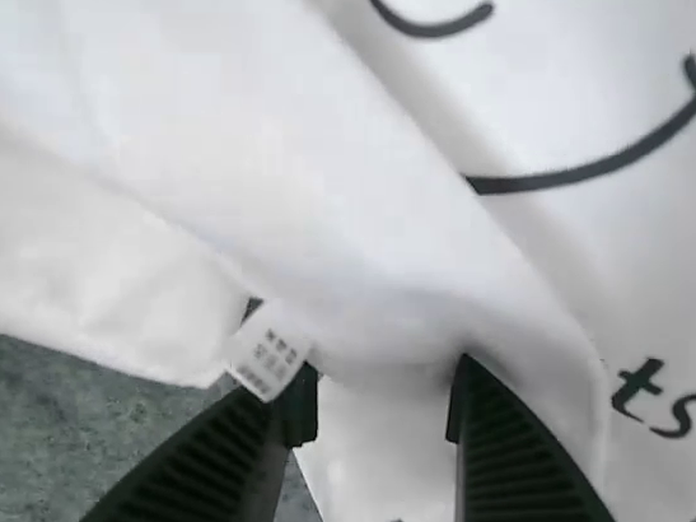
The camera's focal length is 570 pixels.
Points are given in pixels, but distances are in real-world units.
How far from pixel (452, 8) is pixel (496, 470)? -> 8.4 centimeters
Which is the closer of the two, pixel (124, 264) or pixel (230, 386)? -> pixel (124, 264)
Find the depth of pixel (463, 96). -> 11.8 centimeters
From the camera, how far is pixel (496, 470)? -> 9.1 centimeters
